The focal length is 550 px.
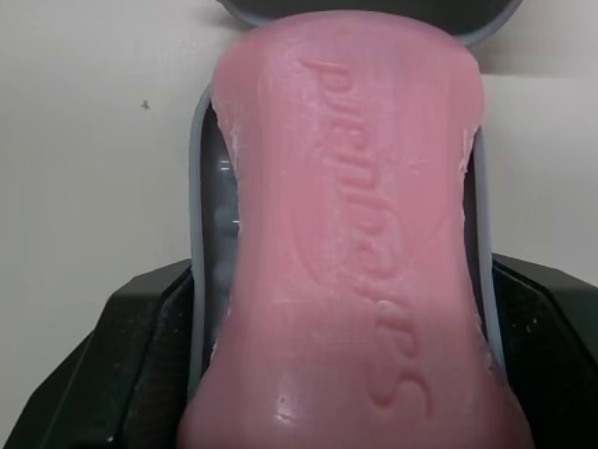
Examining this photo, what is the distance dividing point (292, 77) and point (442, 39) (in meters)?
0.03

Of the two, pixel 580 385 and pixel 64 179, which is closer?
pixel 580 385

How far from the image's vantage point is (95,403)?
5.9 cm

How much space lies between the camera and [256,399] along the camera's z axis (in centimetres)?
6.5

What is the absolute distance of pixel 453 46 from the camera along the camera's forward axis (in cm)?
9.3

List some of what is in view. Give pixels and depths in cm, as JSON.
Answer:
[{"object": "grey tray", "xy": [200, 221], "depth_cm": 9.0}, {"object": "pink soap bar", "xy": [363, 290], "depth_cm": 7.0}]

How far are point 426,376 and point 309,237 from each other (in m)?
0.02

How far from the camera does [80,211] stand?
110 millimetres

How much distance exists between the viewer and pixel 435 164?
3.20 inches

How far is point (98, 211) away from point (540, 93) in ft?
0.31

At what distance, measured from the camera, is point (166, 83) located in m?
0.12

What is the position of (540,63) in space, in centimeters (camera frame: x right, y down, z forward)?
(5.2, -3.5, 11.9)

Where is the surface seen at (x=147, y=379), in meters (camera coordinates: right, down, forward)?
(-0.018, 0.018, 0.064)

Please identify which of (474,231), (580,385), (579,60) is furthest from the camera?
(579,60)

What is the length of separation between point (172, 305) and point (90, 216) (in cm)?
4.4

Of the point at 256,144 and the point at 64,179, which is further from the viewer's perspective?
the point at 64,179

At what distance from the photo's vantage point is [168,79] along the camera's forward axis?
0.12 metres

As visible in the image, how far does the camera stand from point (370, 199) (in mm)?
76
